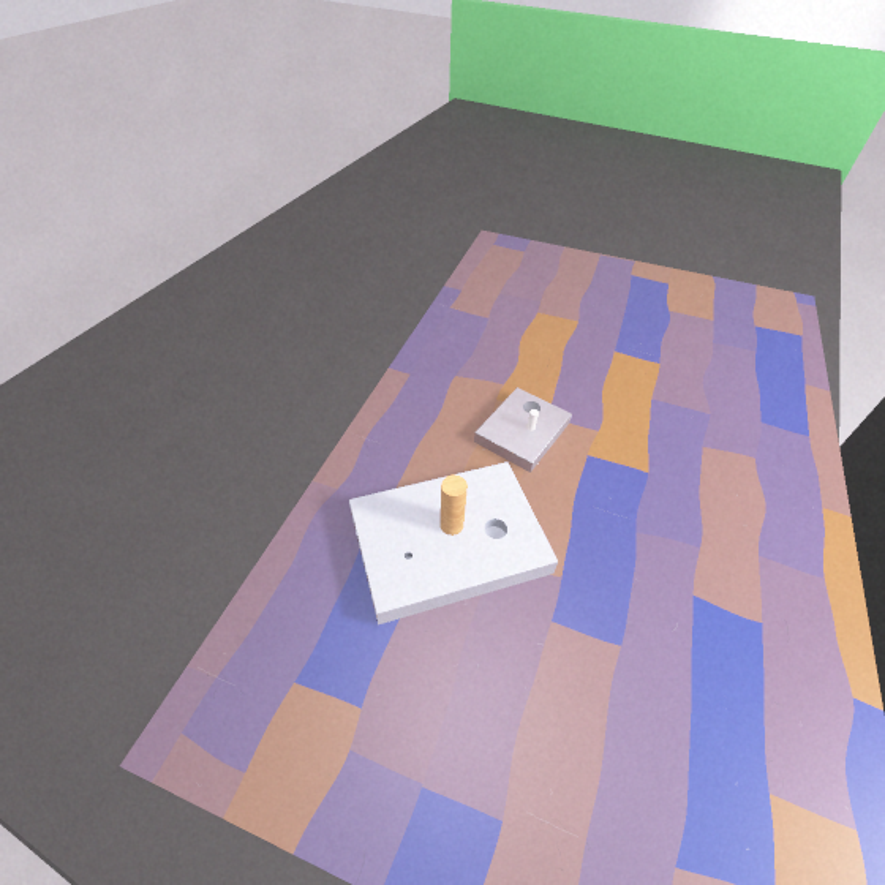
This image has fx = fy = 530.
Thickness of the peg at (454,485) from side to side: 1.6 cm
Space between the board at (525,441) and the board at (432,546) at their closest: 1.4 cm
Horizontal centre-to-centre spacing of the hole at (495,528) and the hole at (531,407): 12.6 cm
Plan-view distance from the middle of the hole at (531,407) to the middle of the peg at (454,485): 13.6 cm
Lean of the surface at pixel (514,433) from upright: 90 deg
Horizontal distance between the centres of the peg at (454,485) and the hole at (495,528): 3.0 cm
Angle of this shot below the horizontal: 49 deg
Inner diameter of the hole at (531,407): 1.5 cm
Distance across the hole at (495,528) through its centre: 1.6 cm
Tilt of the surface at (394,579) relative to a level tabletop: 0 deg
